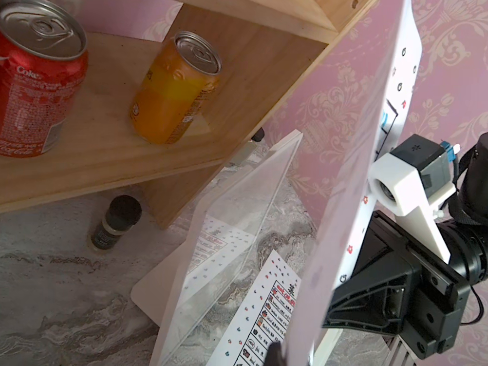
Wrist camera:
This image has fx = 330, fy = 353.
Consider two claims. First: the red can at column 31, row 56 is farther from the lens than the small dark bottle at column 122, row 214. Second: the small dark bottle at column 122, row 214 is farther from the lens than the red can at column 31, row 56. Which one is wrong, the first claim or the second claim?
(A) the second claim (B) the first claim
B
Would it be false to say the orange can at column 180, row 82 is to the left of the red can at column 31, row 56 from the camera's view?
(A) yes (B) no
A
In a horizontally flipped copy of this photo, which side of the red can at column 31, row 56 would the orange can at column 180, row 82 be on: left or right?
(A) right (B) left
B
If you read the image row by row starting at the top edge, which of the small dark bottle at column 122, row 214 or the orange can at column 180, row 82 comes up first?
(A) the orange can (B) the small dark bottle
A
